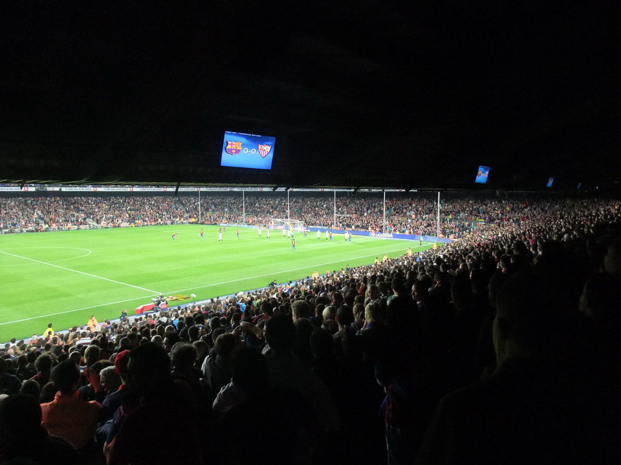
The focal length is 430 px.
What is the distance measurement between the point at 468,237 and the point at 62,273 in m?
27.2

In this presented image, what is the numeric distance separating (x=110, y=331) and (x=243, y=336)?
10.6 meters

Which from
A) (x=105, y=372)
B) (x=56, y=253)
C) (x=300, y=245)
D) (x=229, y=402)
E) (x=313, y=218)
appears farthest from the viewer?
(x=313, y=218)

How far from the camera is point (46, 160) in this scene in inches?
503

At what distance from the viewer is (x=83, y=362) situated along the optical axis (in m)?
7.09

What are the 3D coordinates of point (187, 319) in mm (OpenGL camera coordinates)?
(-2936, -2070, -10203)

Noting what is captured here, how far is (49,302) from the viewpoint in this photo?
69.9 feet

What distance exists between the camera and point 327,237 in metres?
47.5

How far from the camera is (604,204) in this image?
37688 mm

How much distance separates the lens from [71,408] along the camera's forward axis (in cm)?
346

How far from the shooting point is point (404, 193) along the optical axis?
62.0 metres

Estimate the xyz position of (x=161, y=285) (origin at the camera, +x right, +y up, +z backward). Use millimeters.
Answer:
(-8640, -3080, -24891)

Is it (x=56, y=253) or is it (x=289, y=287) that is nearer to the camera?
(x=289, y=287)

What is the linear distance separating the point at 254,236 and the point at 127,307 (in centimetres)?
2837

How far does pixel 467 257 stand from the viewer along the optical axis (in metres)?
12.5

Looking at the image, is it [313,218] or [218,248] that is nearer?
[218,248]

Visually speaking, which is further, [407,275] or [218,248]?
[218,248]

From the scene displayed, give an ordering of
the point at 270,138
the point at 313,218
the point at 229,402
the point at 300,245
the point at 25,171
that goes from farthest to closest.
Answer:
the point at 313,218 > the point at 300,245 > the point at 270,138 > the point at 25,171 > the point at 229,402

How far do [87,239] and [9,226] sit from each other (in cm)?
1533

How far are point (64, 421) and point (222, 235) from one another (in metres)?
47.6

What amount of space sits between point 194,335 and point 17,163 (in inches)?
369

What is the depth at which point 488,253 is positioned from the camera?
11602 millimetres

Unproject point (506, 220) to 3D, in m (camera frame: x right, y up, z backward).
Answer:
(21.10, 1.28, -46.28)
